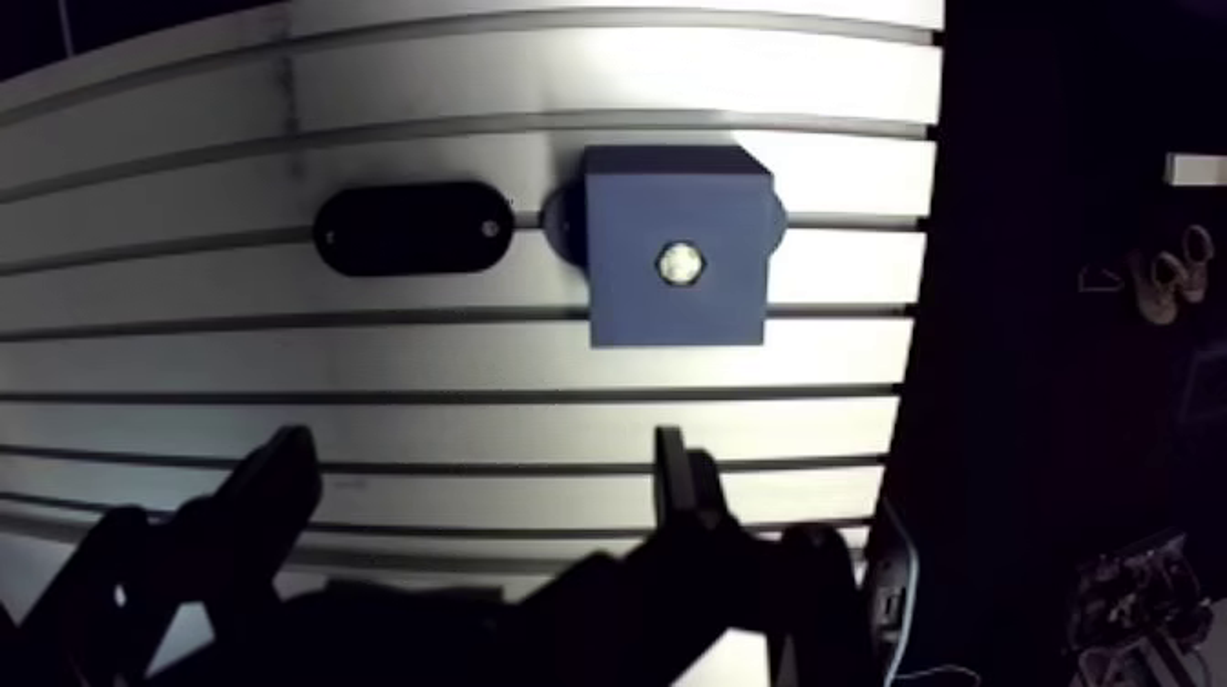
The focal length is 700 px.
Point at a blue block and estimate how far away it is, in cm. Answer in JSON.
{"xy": [671, 194], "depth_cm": 26.6}
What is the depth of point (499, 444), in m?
0.40
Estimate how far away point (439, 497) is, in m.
0.42
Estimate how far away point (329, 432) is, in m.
0.40
